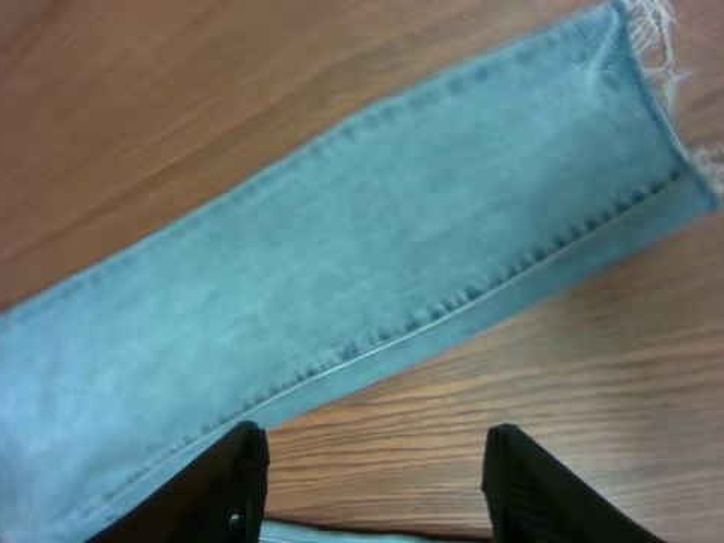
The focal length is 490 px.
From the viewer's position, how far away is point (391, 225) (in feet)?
1.042

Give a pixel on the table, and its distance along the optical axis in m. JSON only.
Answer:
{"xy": [650, 347], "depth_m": 0.269}

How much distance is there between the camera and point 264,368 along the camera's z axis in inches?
14.85

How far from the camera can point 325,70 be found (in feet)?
1.043

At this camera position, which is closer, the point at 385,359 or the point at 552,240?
the point at 552,240

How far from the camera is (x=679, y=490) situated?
0.275 metres

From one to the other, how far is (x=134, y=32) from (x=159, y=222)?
0.145m

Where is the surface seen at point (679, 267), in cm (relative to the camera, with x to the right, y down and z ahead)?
(17.1, -0.2, 25.7)

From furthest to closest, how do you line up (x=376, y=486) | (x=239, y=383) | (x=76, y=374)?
(x=76, y=374)
(x=239, y=383)
(x=376, y=486)

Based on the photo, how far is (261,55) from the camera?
0.334 metres

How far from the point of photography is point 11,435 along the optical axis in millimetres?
523

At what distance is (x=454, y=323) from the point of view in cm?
31.2

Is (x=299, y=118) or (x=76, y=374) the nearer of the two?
(x=299, y=118)

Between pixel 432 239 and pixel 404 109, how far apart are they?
8.2 cm

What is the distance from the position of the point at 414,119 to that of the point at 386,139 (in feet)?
0.069

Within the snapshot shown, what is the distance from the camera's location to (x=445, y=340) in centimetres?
31.6

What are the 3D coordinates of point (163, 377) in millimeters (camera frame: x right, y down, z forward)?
(-169, 91, 421)

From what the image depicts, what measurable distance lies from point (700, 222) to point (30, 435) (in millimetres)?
610
